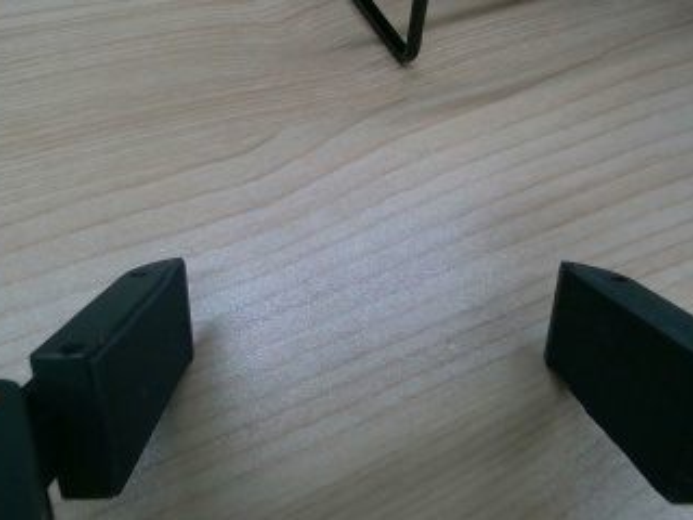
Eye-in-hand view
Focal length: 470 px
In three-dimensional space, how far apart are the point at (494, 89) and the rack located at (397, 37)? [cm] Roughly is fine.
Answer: roughly 3 cm
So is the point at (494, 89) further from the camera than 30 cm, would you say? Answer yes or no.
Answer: no
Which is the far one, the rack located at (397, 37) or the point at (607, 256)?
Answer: The rack located at (397, 37) is the farther one.
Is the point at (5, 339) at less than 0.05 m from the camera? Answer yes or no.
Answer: no
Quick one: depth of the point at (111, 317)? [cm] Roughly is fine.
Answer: Depth: 6 cm.
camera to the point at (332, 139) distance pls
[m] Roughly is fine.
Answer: About 0.13 m from the camera.
